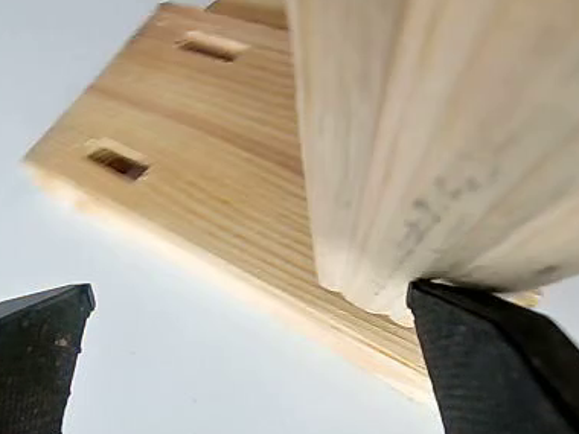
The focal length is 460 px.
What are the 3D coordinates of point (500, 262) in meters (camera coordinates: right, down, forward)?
(0.034, 0.008, 0.080)

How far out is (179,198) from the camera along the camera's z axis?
200 mm

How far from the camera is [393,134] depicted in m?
0.07

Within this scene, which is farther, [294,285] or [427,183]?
[294,285]

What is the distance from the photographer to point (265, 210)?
19.3cm

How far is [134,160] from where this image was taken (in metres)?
0.21

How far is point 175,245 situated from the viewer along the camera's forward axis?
0.617ft

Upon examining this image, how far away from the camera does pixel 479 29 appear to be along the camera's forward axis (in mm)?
52

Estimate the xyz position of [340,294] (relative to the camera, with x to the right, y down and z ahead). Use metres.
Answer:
(0.017, 0.027, 0.157)

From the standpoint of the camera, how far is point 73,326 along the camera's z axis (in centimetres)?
8.6

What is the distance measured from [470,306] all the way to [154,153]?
174 mm

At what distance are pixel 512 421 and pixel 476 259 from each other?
0.03 meters

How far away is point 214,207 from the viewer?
19.6 centimetres

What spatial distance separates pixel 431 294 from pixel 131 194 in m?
0.15

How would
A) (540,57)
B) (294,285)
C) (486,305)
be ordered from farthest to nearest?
(294,285) > (486,305) > (540,57)

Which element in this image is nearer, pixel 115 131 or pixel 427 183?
pixel 427 183
